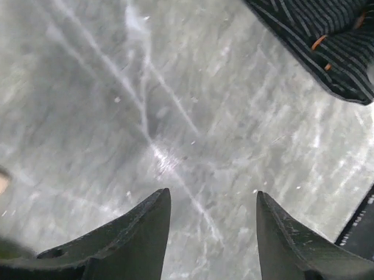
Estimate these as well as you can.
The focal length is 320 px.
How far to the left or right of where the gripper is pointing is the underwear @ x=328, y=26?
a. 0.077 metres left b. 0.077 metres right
b.
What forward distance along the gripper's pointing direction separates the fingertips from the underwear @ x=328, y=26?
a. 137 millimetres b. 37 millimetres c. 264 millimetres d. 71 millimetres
a.
